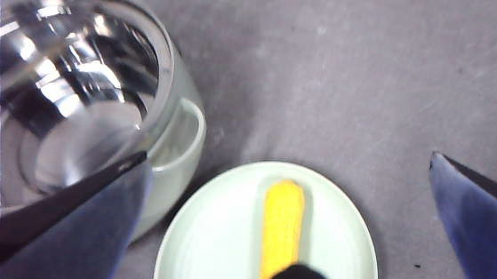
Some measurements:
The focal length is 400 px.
Distance from the claw tips to the steamer is estimated at 22.9 cm.
Distance from the claw tips to the corn is estimated at 25.4 cm.
